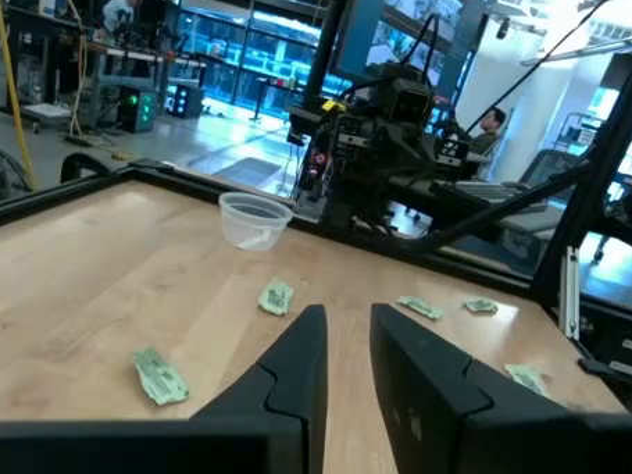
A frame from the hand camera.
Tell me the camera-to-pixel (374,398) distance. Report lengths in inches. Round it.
Approx. 16 inches
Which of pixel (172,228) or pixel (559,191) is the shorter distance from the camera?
Pixel (172,228)
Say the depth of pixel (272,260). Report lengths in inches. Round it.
Approx. 24 inches
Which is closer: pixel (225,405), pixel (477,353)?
Pixel (225,405)
